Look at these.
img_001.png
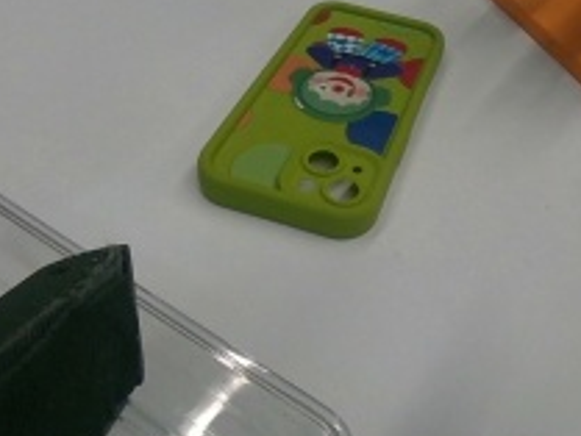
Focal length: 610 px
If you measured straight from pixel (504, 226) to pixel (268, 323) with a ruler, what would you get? about 0.105 m
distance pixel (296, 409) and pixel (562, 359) about 0.094 m
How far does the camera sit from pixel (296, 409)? about 0.191 m
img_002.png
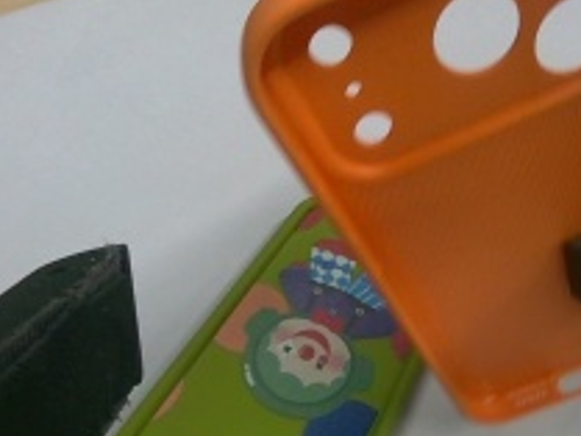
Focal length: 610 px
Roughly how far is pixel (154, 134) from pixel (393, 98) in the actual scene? about 0.200 m
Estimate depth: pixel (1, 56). about 0.327 m
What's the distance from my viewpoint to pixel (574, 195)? about 0.133 m
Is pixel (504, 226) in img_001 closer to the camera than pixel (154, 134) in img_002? yes
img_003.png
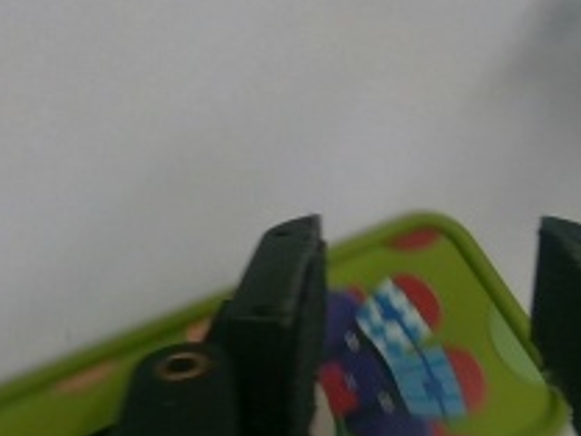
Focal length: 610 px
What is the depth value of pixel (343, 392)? about 0.152 m
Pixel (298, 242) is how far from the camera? about 0.096 m
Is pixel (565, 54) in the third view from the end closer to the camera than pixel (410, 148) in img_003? no
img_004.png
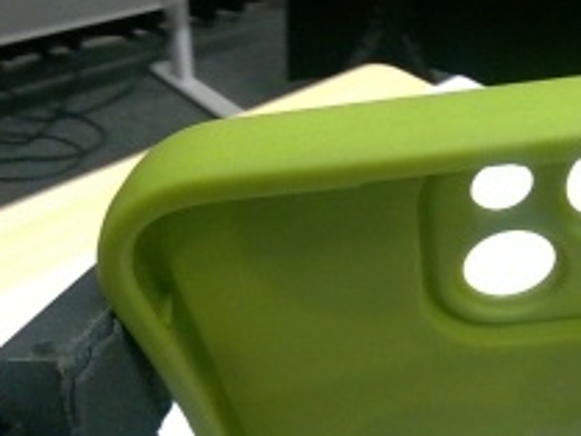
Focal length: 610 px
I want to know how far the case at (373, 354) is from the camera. about 0.083 m
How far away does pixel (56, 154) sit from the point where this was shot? about 1.604 m
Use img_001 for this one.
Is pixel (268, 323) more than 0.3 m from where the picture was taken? no
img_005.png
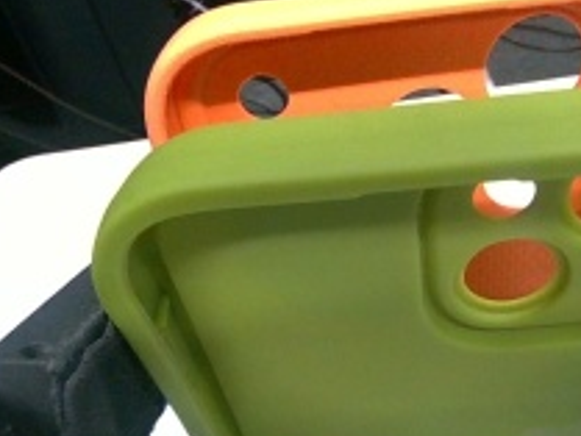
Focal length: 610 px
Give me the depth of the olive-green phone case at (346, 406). about 0.089 m
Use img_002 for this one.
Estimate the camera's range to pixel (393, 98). about 0.117 m
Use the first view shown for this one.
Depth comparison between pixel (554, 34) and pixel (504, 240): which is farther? pixel (554, 34)
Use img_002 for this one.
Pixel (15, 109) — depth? about 0.303 m
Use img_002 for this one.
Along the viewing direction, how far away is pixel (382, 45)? about 0.110 m
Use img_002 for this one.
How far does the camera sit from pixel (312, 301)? about 0.229 m
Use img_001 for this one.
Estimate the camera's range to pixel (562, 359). about 0.200 m
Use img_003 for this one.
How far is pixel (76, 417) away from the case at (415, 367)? about 0.083 m
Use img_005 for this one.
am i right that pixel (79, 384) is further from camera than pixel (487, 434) no
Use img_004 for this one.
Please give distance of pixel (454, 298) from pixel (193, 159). about 0.040 m
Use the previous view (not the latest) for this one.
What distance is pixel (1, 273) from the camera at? about 0.383 m
